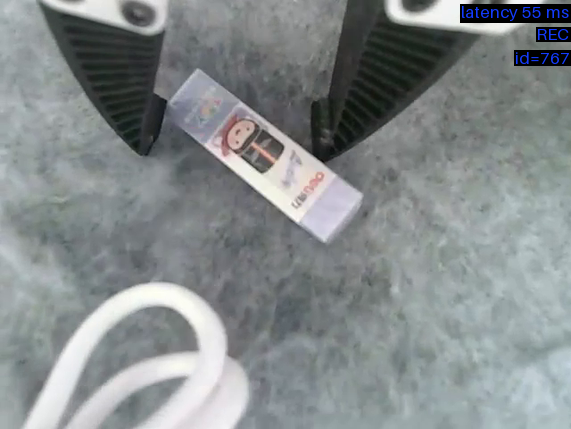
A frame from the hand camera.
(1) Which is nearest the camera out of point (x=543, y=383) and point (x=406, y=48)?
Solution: Point (x=406, y=48).
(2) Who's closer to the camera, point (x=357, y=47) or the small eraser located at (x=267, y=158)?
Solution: Point (x=357, y=47).
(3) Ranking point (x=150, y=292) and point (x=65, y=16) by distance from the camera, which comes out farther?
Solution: Point (x=150, y=292).
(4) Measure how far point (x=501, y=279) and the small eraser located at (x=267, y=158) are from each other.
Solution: About 77 millimeters.
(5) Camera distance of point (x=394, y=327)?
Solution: About 118 millimeters.
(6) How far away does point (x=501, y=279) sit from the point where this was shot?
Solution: About 119 millimeters.
